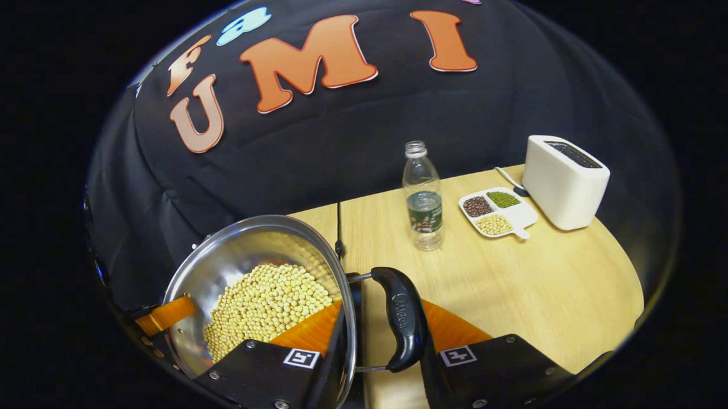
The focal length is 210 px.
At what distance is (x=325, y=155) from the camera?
22.84 inches

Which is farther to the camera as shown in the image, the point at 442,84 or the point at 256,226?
the point at 442,84

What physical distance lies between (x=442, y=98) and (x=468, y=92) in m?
0.101

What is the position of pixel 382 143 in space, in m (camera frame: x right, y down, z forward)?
(0.052, -0.205, 0.570)

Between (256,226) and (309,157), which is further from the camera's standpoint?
(309,157)

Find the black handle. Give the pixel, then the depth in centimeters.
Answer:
(400, 318), 9.2 centimeters

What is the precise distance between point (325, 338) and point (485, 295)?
27.0 cm

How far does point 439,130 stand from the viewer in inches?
21.50

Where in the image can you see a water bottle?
(422, 196)

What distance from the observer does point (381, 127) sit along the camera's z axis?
539mm

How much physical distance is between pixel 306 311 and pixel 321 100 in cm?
54.7

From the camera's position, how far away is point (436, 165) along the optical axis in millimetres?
616

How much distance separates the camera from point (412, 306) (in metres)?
0.097

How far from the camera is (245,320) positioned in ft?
0.514

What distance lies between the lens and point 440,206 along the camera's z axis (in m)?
0.304

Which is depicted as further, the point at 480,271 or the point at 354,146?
the point at 354,146

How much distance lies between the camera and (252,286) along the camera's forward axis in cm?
19.6

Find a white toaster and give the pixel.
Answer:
(566,180)

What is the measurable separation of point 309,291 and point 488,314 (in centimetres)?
25.1

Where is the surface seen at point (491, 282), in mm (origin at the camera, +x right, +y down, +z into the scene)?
(204, 141, 250)
